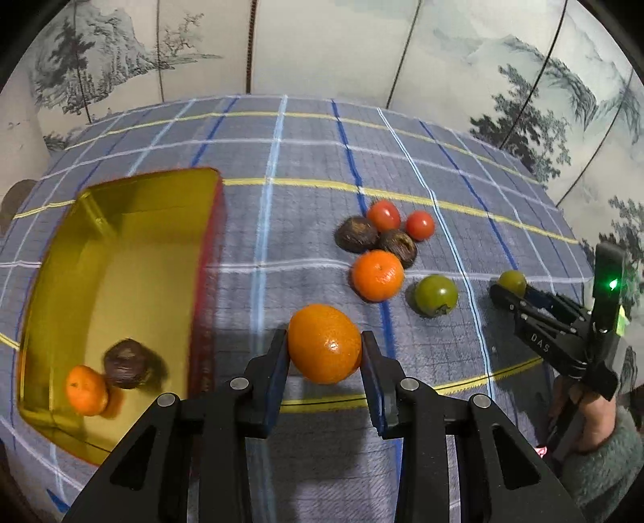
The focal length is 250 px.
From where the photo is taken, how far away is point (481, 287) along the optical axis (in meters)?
0.23

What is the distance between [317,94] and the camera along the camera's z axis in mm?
689

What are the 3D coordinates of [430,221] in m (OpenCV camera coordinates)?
(0.109, -0.051, 0.229)

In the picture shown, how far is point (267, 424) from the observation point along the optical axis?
6.2 cm

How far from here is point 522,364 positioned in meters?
0.18

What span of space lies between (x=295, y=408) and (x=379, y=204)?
7.44 inches

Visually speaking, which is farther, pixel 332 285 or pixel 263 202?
pixel 263 202

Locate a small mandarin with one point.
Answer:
(86,389)

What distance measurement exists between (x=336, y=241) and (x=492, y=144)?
0.95m

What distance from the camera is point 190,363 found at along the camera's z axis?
10.8cm

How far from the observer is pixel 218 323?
0.17 meters

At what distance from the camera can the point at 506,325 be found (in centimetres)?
20.7

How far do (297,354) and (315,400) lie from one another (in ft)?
0.21

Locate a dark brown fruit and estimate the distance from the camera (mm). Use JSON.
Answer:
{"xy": [126, 364], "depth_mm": 114}

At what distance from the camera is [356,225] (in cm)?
21.3

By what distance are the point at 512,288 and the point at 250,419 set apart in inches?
10.33

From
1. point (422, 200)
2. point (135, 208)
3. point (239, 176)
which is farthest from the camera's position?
point (422, 200)

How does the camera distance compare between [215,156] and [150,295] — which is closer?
[150,295]

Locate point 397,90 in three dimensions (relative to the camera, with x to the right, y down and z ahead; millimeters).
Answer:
(263, -639, 666)
